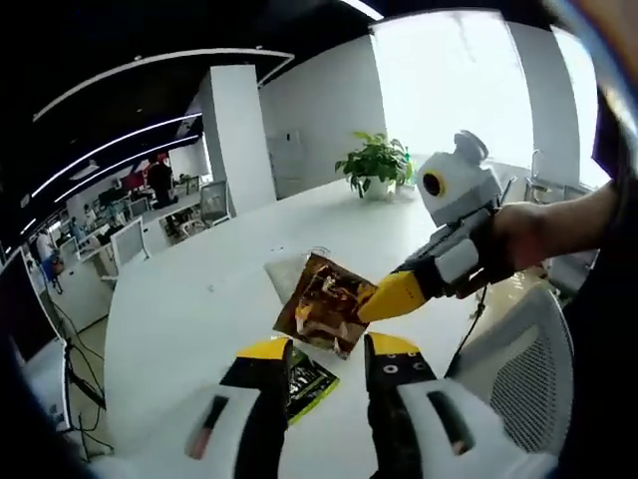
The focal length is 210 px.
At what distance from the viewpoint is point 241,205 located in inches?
111.20

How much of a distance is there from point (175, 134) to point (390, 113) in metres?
5.058

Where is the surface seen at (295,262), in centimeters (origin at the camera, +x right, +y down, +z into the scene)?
(-3.6, 3.1, 27.7)

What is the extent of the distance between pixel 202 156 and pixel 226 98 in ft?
8.322

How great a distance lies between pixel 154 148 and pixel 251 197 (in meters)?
3.671

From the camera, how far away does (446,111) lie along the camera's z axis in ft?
5.431

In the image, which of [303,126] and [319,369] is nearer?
[319,369]

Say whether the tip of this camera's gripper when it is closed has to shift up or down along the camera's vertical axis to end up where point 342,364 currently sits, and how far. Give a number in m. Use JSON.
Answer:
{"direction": "down", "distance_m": 0.154}

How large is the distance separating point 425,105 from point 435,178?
7.858 feet

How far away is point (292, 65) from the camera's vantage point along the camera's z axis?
257.1 centimetres

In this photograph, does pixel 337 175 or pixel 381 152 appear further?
pixel 337 175

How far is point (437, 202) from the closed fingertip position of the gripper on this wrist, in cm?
14.9

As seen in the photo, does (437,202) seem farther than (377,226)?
No

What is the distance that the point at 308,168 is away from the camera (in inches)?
128.49

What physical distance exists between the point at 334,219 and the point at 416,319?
1.952 feet

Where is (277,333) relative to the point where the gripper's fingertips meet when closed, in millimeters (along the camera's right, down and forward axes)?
(-87, 135, 254)

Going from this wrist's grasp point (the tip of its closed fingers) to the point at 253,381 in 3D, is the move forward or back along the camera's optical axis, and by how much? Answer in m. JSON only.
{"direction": "back", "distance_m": 0.054}

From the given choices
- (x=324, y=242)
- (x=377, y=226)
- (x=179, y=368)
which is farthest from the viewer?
(x=377, y=226)

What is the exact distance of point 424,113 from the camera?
1841 mm

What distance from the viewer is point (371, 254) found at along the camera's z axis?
592mm

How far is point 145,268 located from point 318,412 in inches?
37.57

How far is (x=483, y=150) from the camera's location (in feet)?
0.451

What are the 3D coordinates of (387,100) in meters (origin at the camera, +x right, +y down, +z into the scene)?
(0.777, -1.682, 2.055)

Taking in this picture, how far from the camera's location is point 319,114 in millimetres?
2714

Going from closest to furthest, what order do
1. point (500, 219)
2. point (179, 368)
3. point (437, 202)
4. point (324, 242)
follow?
point (500, 219) → point (437, 202) → point (179, 368) → point (324, 242)

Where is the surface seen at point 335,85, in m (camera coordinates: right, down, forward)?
(0.172, -2.132, 2.342)

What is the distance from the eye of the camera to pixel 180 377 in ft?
0.887
